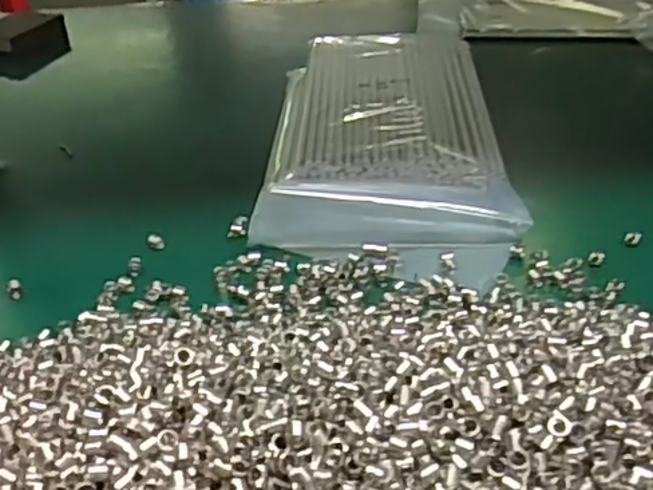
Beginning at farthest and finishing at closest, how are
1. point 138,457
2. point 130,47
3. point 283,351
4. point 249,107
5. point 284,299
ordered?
point 130,47
point 249,107
point 284,299
point 283,351
point 138,457

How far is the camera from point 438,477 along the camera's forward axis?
14.35 inches

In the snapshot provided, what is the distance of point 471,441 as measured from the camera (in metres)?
0.373

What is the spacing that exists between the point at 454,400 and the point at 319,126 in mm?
358

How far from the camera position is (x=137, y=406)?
39.5 centimetres

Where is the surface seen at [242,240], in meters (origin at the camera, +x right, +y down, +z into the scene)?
(-0.065, -0.004, 0.600)

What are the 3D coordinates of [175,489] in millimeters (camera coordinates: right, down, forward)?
(-69, 113, 356)

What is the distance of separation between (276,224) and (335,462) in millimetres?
259

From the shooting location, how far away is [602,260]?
550 millimetres

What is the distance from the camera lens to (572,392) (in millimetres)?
388

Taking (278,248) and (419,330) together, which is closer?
(419,330)

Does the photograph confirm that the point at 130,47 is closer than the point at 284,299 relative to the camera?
No

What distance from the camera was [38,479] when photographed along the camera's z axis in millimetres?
366

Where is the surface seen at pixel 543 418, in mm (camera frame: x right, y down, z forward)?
(106, 85, 373)

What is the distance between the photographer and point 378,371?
1.337 ft

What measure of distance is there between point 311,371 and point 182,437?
0.075 metres

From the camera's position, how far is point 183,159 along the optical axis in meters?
0.738

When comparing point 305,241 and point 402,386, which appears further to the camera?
point 305,241

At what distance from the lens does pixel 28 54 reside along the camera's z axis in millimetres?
984

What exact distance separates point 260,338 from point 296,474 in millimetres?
116

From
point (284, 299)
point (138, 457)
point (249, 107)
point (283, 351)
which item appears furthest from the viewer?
point (249, 107)

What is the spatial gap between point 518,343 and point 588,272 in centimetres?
15.3

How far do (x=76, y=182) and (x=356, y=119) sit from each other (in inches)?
10.70
